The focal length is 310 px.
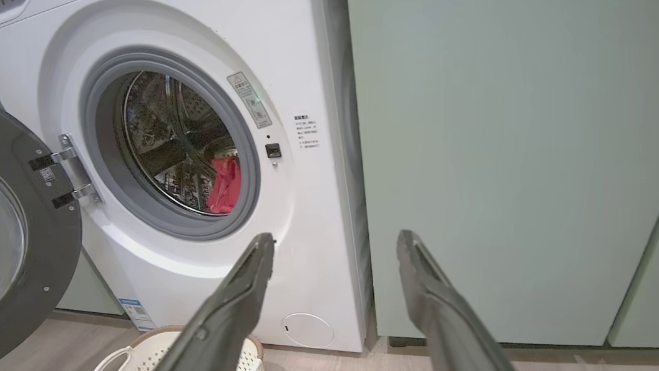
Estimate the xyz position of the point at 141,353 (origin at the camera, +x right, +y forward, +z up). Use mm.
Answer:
(-377, 598, -338)

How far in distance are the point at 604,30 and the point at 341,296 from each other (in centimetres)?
53.2

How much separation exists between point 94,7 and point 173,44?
0.115 meters

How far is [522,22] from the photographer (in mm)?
335

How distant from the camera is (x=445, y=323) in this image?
71 mm

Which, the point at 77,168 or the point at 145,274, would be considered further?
the point at 145,274

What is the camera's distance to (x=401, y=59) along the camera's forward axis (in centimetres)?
37.3

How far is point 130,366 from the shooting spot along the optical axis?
0.579 metres

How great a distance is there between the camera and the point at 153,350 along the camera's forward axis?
0.612 meters

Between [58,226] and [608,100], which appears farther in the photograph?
[58,226]

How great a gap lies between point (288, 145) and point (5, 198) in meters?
0.448

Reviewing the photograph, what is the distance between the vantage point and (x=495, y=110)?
38.0 centimetres

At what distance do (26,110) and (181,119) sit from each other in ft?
1.069

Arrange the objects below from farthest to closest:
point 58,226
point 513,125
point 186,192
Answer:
point 186,192 > point 58,226 > point 513,125

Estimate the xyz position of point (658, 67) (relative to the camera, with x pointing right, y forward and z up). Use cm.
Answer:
(37.6, 32.7, 13.5)

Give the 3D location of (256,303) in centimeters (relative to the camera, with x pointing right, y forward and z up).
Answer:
(-2.0, 8.2, -3.2)

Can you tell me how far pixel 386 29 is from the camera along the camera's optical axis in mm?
362

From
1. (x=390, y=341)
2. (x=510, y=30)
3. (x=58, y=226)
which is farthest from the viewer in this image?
(x=390, y=341)

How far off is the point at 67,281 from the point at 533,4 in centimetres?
84.5

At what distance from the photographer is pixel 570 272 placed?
1.522ft

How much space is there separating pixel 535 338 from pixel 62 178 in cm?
90.4

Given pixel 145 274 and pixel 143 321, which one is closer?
pixel 145 274

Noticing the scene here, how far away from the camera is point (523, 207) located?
43.0 cm
